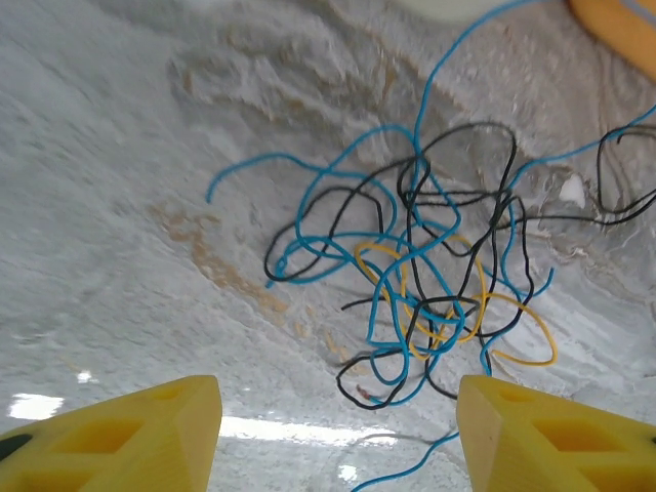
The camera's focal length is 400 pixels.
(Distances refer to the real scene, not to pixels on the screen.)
distance from the spot at pixel <421, 112> to the spot at pixel <546, 131> is roughly 3 in
From the camera's viewpoint, the closer of the spot at pixel <546, 131> and the spot at pixel <236, 103> is the spot at pixel <236, 103>.
The spot at pixel <280, 154> lies at roughly 7 in from the camera.
